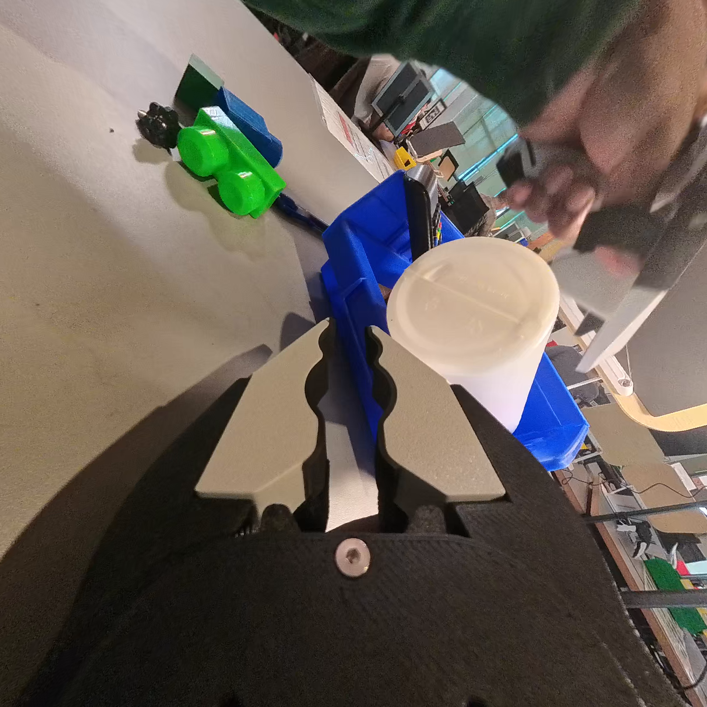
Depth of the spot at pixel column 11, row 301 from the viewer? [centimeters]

Roughly 10.2 centimeters

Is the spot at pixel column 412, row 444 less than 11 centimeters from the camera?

Yes

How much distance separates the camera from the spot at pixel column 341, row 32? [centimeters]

Roughly 17.7 centimeters

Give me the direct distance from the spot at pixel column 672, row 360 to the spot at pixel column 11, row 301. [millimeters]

Roughly 643 millimeters

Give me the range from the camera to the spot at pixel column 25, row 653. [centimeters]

Roughly 7.3 centimeters

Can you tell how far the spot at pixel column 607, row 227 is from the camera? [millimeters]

Roughly 179 millimeters

